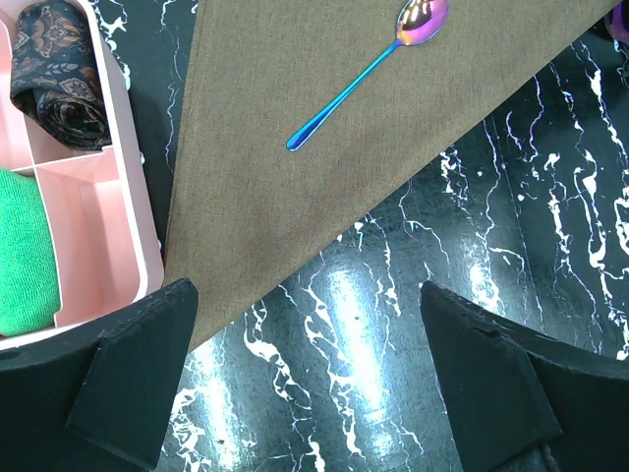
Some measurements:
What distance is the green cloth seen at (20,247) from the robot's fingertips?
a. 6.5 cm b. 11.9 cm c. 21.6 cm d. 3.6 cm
c. 21.6 cm
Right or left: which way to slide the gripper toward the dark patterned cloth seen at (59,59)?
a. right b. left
b. left
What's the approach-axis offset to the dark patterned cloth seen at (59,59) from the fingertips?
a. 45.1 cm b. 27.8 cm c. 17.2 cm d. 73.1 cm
c. 17.2 cm
